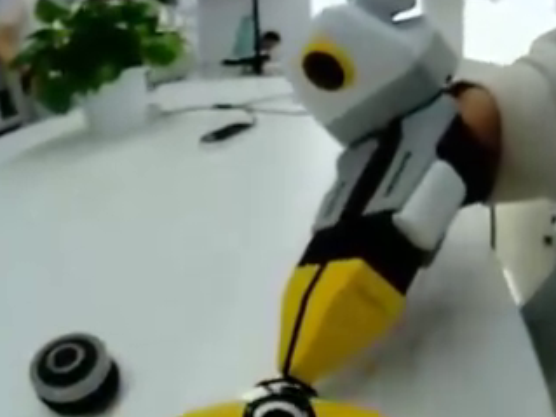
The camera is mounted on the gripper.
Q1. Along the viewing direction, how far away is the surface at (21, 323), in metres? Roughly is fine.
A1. Estimated at 0.18 m.

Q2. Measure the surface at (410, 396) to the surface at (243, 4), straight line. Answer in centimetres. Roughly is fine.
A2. Approximately 541 cm.

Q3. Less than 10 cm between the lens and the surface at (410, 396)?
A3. no

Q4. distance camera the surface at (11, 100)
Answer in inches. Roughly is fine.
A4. Roughly 86 in.

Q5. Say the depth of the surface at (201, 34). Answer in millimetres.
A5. Maybe 4916 mm.

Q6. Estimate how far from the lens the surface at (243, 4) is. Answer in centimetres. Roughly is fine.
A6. Its depth is about 463 cm.

